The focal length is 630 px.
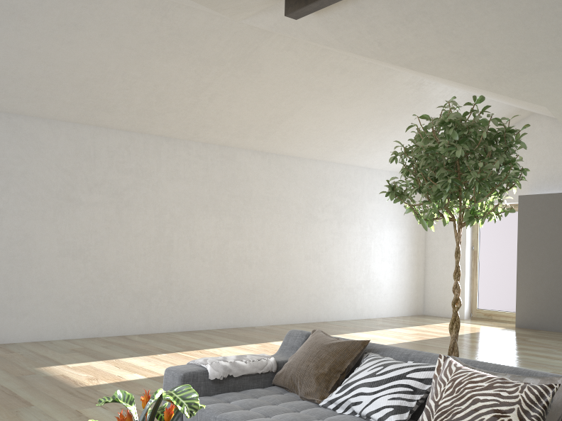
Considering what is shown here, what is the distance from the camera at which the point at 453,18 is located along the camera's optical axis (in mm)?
5812

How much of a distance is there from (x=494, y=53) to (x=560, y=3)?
0.94 meters

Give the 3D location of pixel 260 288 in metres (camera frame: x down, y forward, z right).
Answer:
(1.25, 9.96, -0.33)

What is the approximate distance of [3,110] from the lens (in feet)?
25.6

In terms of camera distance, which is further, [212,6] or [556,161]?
[556,161]

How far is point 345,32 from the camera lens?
6.59 meters

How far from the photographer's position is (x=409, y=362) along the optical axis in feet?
9.71

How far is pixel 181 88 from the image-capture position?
8073 millimetres

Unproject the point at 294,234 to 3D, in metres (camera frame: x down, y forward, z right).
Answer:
(0.41, 10.42, 0.22)

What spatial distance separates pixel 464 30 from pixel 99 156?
4949 mm

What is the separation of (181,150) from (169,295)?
209cm

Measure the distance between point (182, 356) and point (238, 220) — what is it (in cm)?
321

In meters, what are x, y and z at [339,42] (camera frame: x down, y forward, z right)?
(-1.77, 6.80, 0.63)

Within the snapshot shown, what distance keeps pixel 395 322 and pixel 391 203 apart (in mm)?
2363

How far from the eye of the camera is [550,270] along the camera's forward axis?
390 inches

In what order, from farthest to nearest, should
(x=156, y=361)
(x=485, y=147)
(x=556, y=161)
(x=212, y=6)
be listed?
(x=556, y=161), (x=156, y=361), (x=212, y=6), (x=485, y=147)

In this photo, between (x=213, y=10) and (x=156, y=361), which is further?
(x=156, y=361)

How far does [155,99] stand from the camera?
820 cm

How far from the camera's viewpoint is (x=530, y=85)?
632 cm

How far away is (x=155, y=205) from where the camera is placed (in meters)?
8.97

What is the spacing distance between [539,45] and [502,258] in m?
6.21

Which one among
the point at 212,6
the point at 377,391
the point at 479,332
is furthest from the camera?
the point at 479,332
